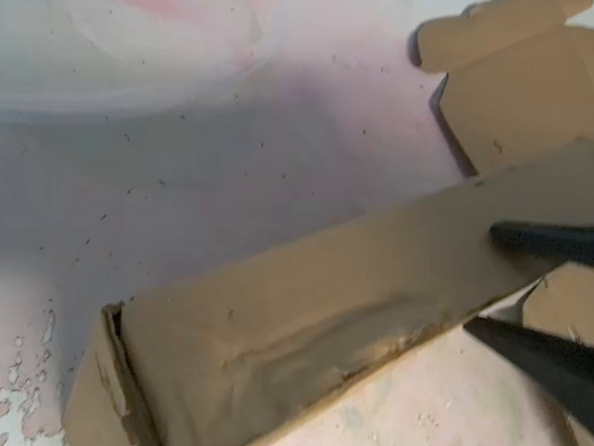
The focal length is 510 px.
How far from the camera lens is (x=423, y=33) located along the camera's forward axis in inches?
20.00

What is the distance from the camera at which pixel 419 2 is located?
0.526 m

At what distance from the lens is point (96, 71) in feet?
1.060

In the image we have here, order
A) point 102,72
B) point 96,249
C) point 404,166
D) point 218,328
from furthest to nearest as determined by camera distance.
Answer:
point 404,166 > point 102,72 > point 96,249 > point 218,328

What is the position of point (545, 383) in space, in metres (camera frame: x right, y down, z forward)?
(0.089, 0.055, 0.187)

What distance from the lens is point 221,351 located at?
0.433ft

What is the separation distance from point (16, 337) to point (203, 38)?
229 mm

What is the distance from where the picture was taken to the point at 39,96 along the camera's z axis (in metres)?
0.300

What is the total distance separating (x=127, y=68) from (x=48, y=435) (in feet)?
0.704

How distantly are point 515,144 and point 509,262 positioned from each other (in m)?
0.388

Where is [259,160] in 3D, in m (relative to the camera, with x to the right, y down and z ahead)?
(-0.029, -0.041, 0.371)

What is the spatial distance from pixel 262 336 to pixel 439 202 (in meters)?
0.098

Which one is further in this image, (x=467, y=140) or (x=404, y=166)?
(x=467, y=140)

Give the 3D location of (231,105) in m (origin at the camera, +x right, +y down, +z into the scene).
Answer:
(-0.050, -0.079, 0.372)

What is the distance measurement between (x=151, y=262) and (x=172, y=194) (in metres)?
0.045

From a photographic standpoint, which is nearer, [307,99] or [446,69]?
[307,99]

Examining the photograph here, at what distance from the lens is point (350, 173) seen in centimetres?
41.5

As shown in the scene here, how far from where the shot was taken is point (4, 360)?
0.837 ft

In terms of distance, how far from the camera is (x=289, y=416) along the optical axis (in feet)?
0.424

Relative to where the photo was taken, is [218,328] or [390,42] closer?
[218,328]

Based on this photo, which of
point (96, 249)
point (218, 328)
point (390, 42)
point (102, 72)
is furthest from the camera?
point (390, 42)

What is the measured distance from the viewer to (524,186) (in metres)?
0.227

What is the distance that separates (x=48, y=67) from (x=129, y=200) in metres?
0.090
